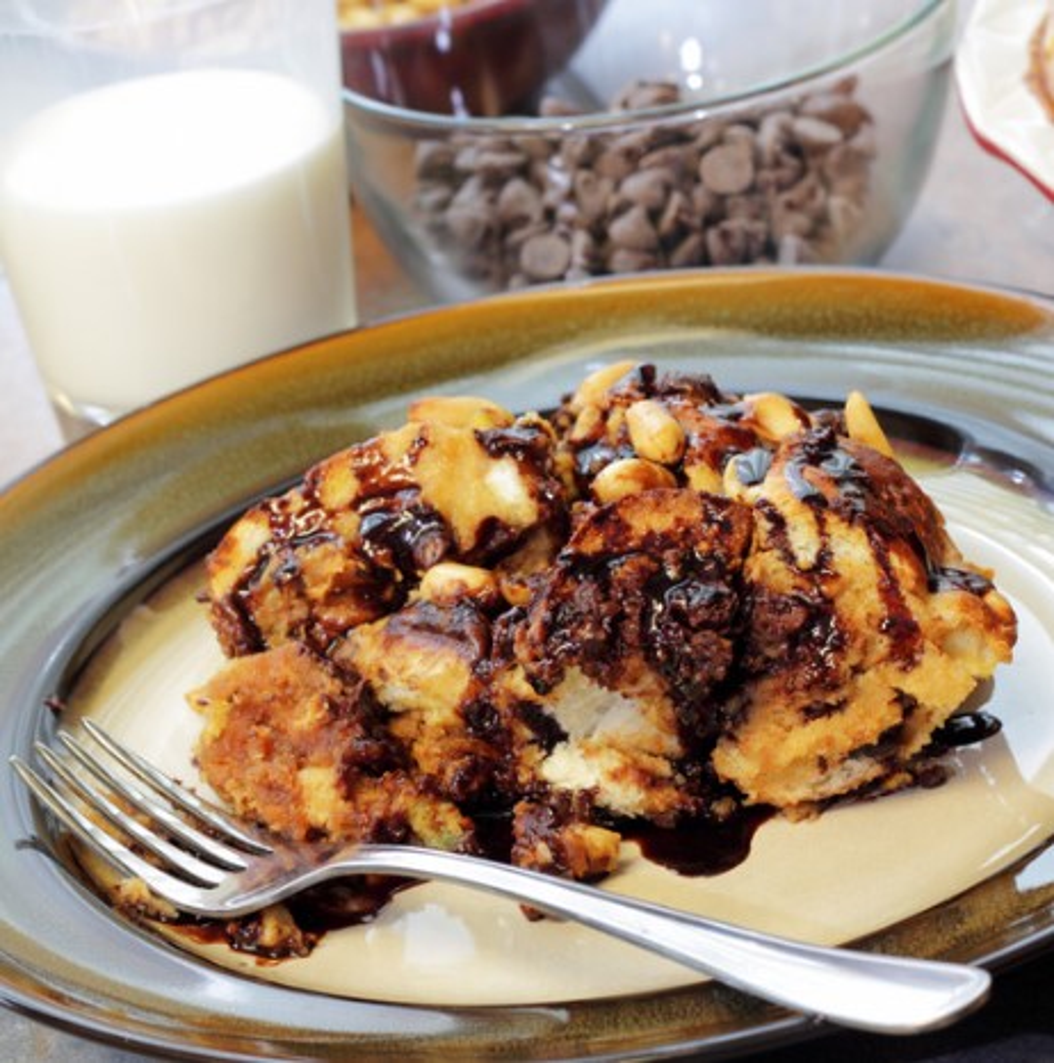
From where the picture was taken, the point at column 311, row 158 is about 737 mm away.
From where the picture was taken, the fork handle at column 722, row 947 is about 435 mm away.
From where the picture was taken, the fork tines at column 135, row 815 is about 524 mm away.
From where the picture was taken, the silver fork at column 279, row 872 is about 494 mm away.
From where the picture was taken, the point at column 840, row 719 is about 495 mm away.
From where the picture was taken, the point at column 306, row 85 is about 750 mm away.
